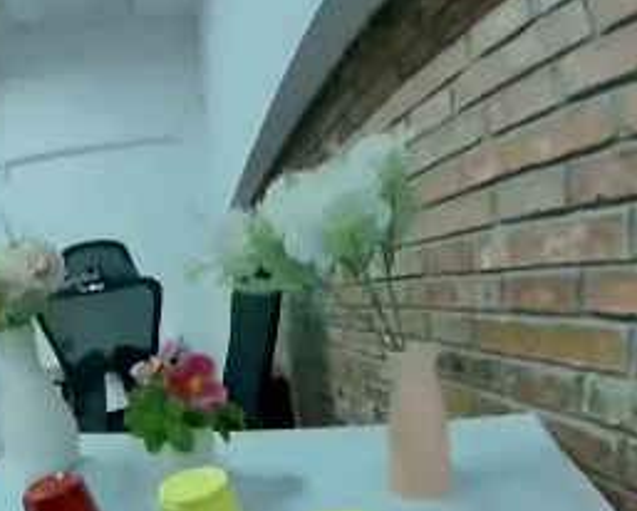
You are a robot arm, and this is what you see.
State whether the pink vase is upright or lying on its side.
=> Standing upright
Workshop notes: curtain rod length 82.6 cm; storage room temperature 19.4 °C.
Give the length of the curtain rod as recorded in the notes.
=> 82.6 cm
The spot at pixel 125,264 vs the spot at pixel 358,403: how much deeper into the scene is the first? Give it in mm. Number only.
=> 555
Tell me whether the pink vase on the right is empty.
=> No, the pink vase has flowers in it.
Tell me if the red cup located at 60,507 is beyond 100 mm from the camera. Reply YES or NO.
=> YES
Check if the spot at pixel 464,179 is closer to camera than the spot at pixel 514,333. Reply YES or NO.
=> NO
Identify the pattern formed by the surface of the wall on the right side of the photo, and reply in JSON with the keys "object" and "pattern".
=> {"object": "wall", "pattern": "brick"}
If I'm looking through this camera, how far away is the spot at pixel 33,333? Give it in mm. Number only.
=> 423
